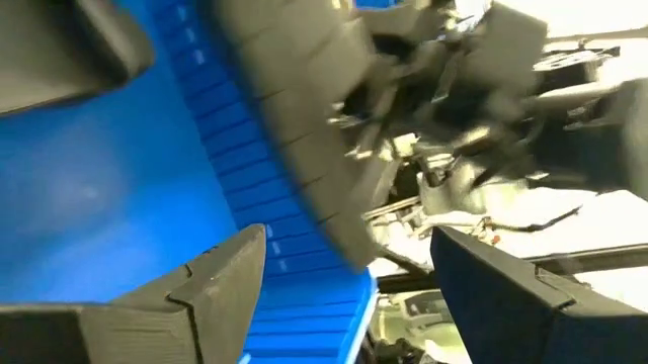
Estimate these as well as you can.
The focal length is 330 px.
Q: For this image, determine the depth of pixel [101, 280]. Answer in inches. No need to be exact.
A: 14in
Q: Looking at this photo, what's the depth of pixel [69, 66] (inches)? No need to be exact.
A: 11in
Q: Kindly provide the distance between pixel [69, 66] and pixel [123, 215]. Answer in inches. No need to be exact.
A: 7in
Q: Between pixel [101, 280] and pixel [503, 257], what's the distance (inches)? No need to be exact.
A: 16in
